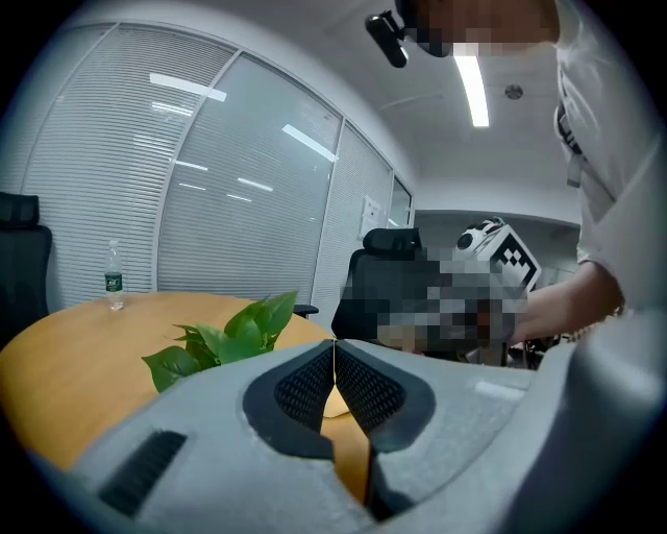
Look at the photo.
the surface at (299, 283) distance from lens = 4.1 feet
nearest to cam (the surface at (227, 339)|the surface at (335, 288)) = the surface at (227, 339)
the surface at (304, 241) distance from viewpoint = 4.0 feet
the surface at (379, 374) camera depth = 0.2 feet
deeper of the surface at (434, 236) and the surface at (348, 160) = the surface at (434, 236)
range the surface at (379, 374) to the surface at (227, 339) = 0.6 feet
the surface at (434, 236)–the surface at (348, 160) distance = 7.9 feet
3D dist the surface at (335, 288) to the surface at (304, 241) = 1.9 feet
